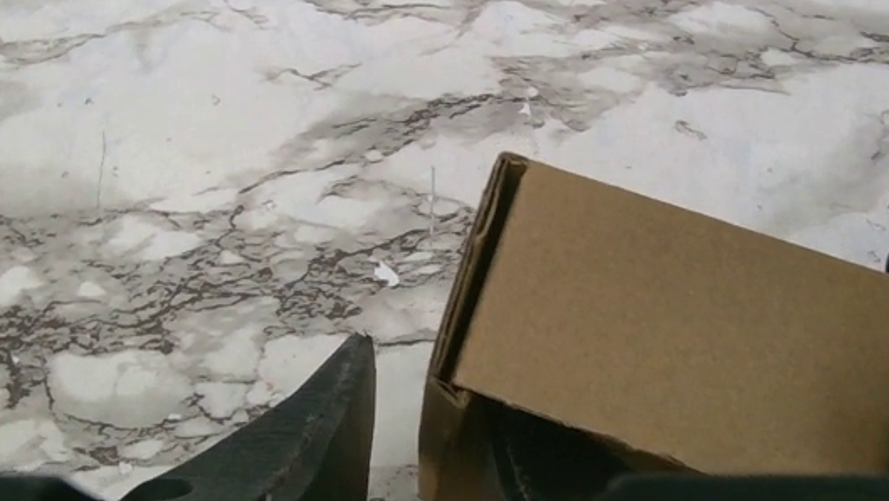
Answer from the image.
Tell me whether the box at column 699, row 342 sits left of the fingers. Write 1 for yes and 0 for no.
0
